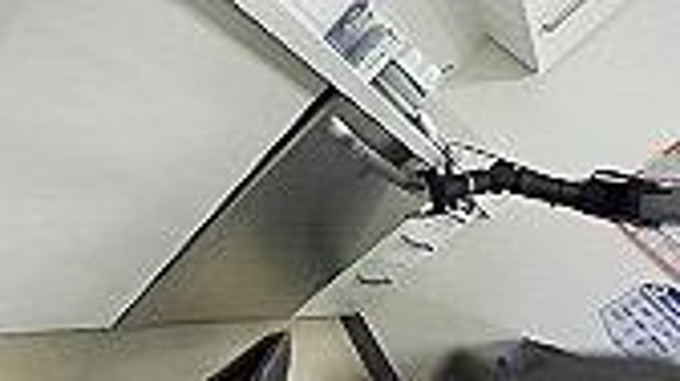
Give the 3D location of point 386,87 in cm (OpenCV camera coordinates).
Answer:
(17.1, -37.7, 134.2)

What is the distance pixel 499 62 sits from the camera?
5.320 feet

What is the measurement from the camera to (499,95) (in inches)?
62.91

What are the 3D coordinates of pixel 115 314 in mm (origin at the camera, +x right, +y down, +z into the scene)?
(-509, 281, 834)

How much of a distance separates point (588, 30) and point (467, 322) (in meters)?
1.258

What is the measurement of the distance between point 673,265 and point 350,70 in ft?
4.349

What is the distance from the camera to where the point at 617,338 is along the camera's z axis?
1.237 metres

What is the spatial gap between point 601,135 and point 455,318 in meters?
0.908

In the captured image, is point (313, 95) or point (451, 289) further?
point (451, 289)

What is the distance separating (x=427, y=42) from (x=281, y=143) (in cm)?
109.6

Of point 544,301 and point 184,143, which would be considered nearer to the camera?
point 184,143

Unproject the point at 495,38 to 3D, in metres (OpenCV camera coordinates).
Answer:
(0.678, -0.660, 1.595)

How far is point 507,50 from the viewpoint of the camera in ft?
5.254

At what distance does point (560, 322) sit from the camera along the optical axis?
4.409 ft

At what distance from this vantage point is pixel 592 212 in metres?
0.815

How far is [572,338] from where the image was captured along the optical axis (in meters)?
1.312

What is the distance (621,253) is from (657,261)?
99 millimetres

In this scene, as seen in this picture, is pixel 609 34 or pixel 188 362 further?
pixel 609 34

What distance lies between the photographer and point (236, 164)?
65.9cm

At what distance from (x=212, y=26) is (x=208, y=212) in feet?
1.229

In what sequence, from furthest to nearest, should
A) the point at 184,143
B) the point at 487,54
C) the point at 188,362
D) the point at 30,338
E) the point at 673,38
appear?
the point at 487,54 → the point at 673,38 → the point at 188,362 → the point at 30,338 → the point at 184,143

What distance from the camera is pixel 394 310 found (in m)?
1.685

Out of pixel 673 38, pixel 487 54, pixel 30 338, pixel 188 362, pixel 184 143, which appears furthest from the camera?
pixel 487 54
